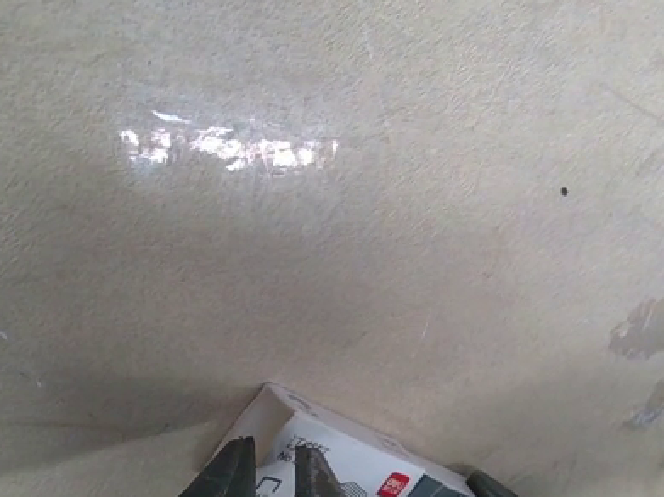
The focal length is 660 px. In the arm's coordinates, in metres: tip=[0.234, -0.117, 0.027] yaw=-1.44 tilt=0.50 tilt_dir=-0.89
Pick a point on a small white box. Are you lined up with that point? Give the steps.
Small white box: pixel (377, 474)
Spot straight below the gripper: (258, 427)
Error right in the picture ≈ 0.030 m
Error up in the picture ≈ -0.021 m
Picture right, in the arm's axes = (cos(yaw), sin(yaw)) = (cos(-1.44), sin(-1.44)) = (0.130, -0.991)
Picture up, in the arm's axes = (-sin(yaw), cos(yaw)) = (0.991, 0.130)
Move = error right × picture right + error up × picture up = 0.030 × (0.130, -0.991) + (-0.021) × (0.991, 0.130) = (-0.017, -0.032) m
Target = tip + move = (0.234, -0.117) + (-0.017, -0.032) = (0.217, -0.149) m
Length of the move = √((-0.017)² + (-0.032)²) = 0.036 m
Lined up (within 0.02 m)? 0.036 ≥ 0.02, so no
